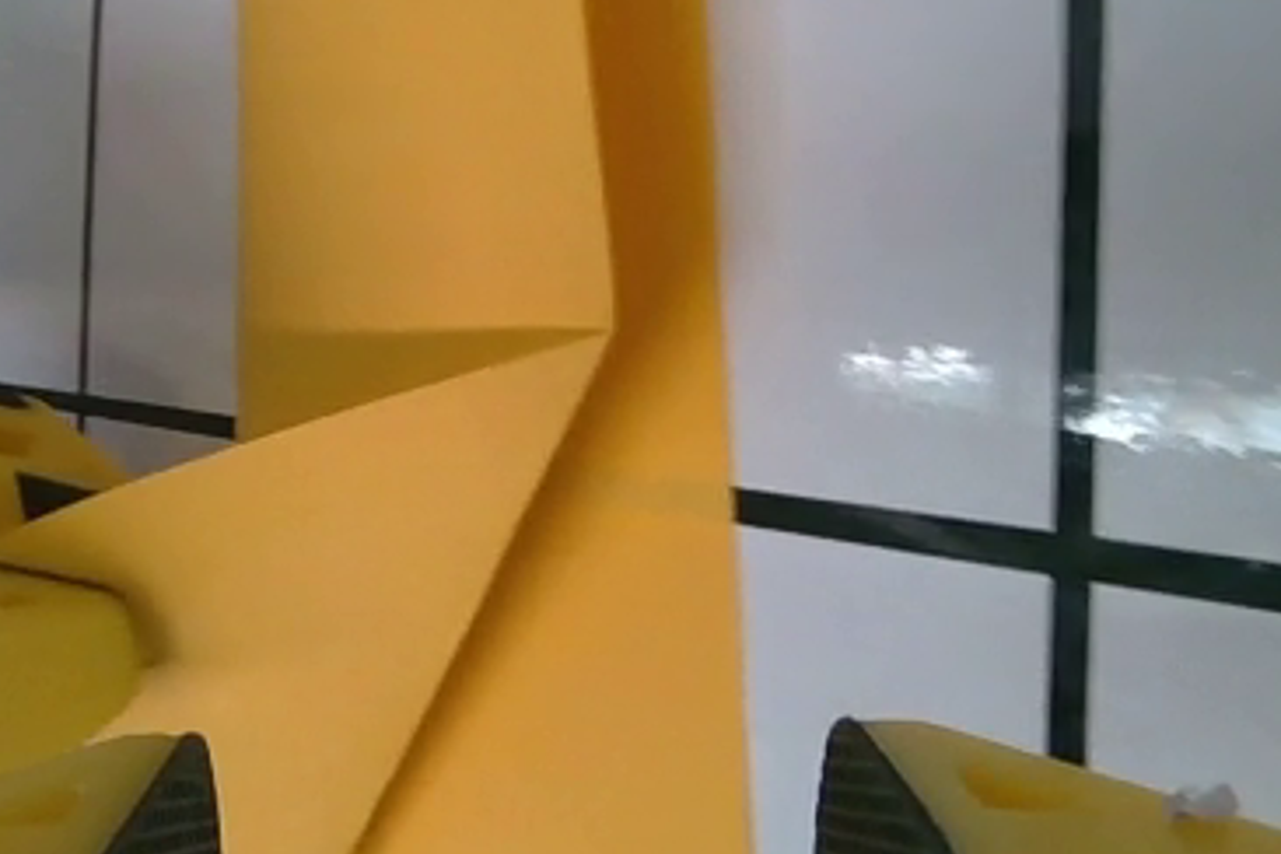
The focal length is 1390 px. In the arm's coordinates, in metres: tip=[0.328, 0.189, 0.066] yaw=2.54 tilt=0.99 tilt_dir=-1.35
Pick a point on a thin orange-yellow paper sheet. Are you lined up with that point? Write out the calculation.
Thin orange-yellow paper sheet: pixel (439, 607)
Where the gripper would land if lowered straight down: (962, 706)
Gap right in the picture ≈ -0.063 m
Gap up in the picture ≈ 0.007 m
Picture right, in the arm's axes = (cos(yaw), sin(yaw)) = (cos(2.54), sin(2.54)) = (-0.824, 0.566)
Picture up, in the arm's axes = (-sin(yaw), cos(yaw)) = (-0.566, -0.824)
Move = gap right × picture right + gap up × picture up = -0.063 × (-0.824, 0.566) + 0.007 × (-0.566, -0.824) = (0.048, -0.041) m
Target = tip + move = (0.328, 0.189) + (0.048, -0.041) = (0.376, 0.148) m
Distance to move = √(0.048² + (-0.041)²) = 0.063 m
Lined up (within 0.02 m)? 0.063 ≥ 0.02, so no
